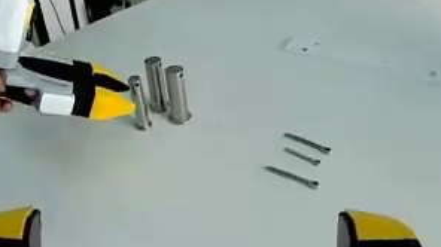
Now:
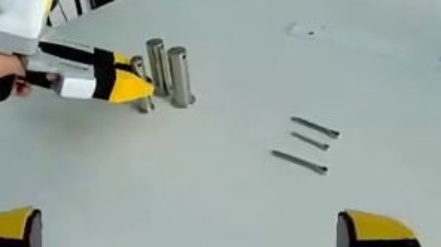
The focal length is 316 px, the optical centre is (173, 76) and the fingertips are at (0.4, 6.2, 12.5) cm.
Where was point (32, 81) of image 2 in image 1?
[12, 96]
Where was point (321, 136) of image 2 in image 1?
[313, 151]
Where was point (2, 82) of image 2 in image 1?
out of view
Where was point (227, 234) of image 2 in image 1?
out of view
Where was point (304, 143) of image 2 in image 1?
[296, 159]
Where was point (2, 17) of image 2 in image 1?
out of view
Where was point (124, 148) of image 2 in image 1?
[119, 163]
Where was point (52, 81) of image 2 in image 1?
[32, 97]
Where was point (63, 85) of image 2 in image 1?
[41, 101]
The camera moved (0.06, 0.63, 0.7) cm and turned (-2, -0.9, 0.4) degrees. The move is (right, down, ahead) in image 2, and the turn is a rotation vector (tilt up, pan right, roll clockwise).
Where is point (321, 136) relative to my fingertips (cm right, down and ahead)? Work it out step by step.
Same point in image 1: (313, 151)
Lens distortion: too large to triangulate
Estimated depth ≈ 27.2 cm
Right of the camera ≈ 14.0 cm
Down from the camera ≈ 5.7 cm
Offset = (right, down, depth) - fingertips = (14.0, 5.7, 27.2) - (0.4, 6.2, 12.5) = (13.6, -0.5, 14.7) cm
Between the fingers? no
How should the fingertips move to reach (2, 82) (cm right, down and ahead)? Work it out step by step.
Same point in image 1: out of view, so can't triangulate
Estimated depth ≈ 25.8 cm
Right of the camera ≈ -15.6 cm
Down from the camera ≈ 0.6 cm
Offset = (right, down, depth) - fingertips = (-15.6, 0.6, 25.8) - (0.4, 6.2, 12.5) = (-16.0, -5.6, 13.3) cm
Between the fingers? no
